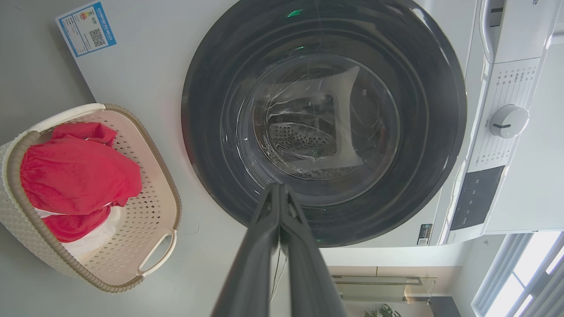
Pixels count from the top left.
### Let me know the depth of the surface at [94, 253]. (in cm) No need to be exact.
39

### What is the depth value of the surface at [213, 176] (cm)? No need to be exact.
41

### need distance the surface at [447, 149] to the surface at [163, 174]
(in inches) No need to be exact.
20

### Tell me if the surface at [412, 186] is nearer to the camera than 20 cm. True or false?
false

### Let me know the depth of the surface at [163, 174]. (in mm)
429

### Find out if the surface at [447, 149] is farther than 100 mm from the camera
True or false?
true

